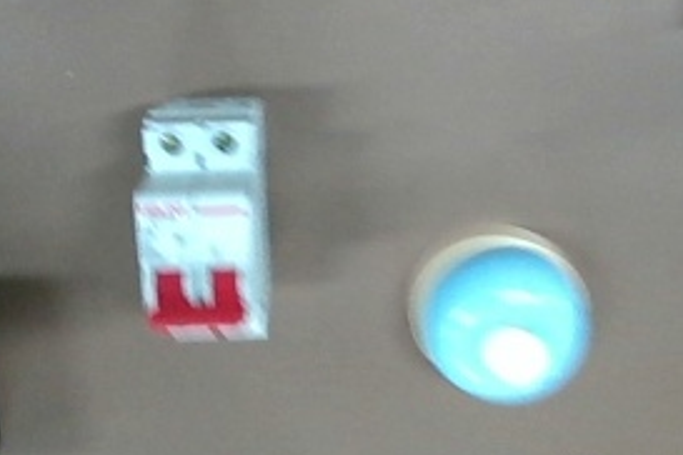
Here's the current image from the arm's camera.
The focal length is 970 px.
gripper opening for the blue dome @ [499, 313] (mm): 67
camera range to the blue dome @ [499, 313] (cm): 34.1
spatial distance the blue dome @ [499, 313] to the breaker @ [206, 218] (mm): 111
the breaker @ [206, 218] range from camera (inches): 11.9
